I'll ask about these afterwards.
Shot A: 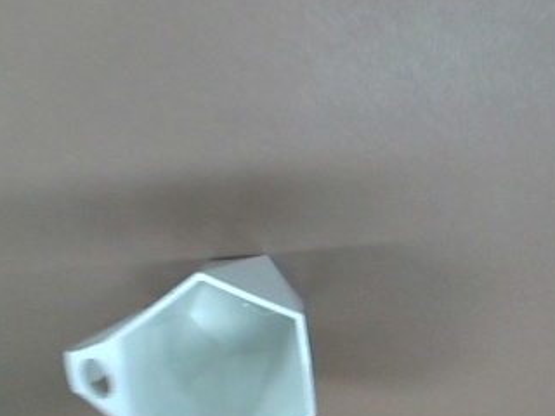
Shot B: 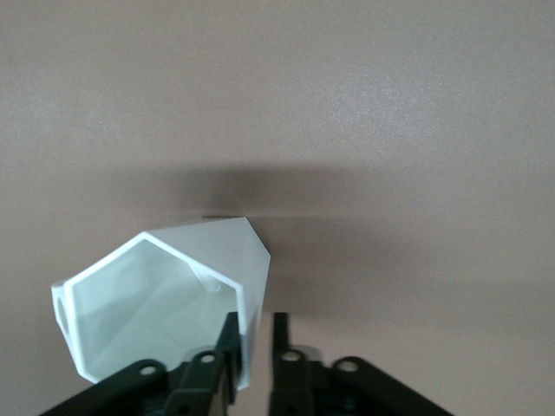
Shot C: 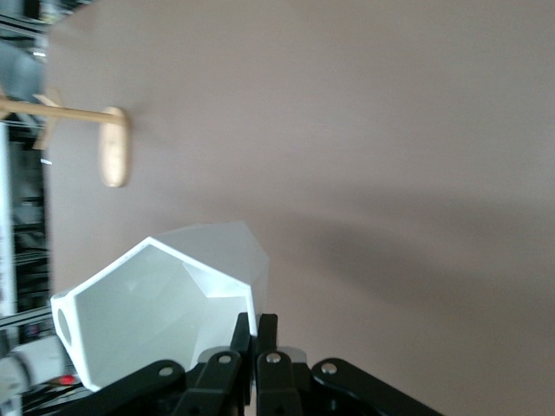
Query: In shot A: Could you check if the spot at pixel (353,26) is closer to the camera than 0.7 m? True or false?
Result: true
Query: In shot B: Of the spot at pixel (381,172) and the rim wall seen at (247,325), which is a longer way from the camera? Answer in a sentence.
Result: In terms of distance to the camera, between the spot at pixel (381,172) and the rim wall seen at (247,325) the larger belongs to the spot at pixel (381,172).
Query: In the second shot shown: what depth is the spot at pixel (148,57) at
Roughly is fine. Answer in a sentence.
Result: The spot at pixel (148,57) appears at a camera distance of 0.22 m.
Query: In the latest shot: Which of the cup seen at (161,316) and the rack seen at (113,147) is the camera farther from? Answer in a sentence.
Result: Between the cup seen at (161,316) and the rack seen at (113,147), the more distant from the lens is the rack.
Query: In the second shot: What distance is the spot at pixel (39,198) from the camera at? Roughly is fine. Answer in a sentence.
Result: From where the picture was taken, the spot at pixel (39,198) is about 0.25 m away.
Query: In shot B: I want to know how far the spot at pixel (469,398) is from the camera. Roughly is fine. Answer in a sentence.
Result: The spot at pixel (469,398) has a depth from the camera of 0.23 m.
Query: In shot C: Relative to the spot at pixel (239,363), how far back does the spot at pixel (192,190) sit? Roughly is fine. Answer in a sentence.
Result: From the camera, the spot at pixel (192,190) is more distant than the spot at pixel (239,363) by 0.58 m.
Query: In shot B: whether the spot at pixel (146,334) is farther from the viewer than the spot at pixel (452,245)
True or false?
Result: false
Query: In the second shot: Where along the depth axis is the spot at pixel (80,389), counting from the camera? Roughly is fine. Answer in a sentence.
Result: Measured from the camera, the spot at pixel (80,389) is 0.27 m away.
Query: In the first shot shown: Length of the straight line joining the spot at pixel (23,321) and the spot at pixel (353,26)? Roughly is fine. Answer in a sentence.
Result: The Euclidean distance from the spot at pixel (23,321) to the spot at pixel (353,26) measures 0.24 m.
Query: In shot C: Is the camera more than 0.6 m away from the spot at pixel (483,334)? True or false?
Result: false
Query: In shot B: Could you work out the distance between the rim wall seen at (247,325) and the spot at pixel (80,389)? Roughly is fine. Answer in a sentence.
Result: The estimated distance from the spot at pixel (80,389) to the rim wall seen at (247,325) is 0.23 m.
